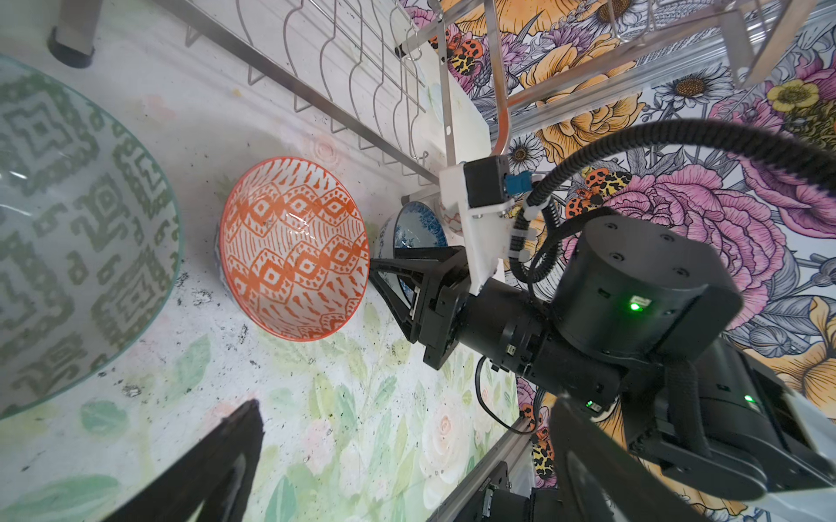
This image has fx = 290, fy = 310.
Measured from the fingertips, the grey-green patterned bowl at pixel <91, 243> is 17.1 cm away.
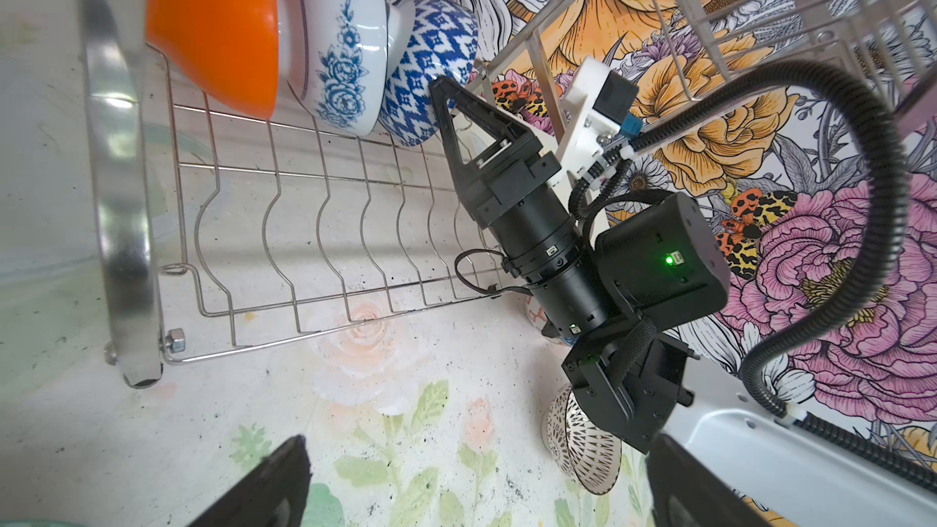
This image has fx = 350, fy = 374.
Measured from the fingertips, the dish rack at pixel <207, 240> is 24.6 cm away.
